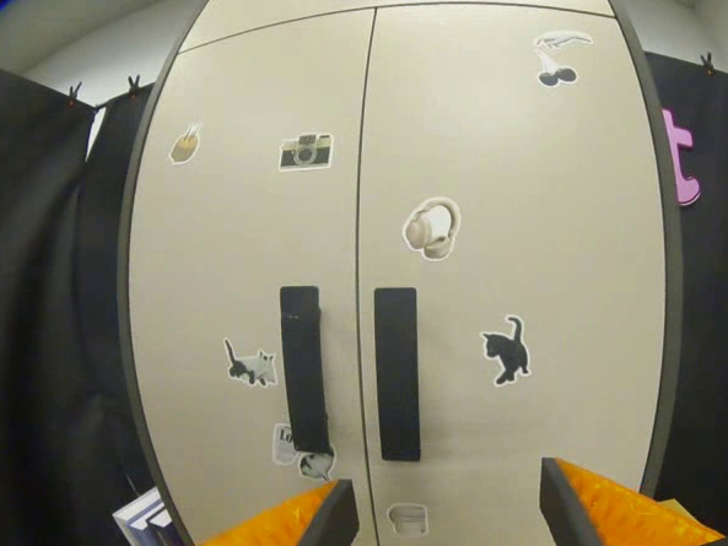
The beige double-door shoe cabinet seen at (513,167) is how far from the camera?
29.1 centimeters
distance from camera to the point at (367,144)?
32.2 centimeters
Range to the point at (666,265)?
25.5 centimeters
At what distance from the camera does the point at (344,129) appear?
32.7 centimeters
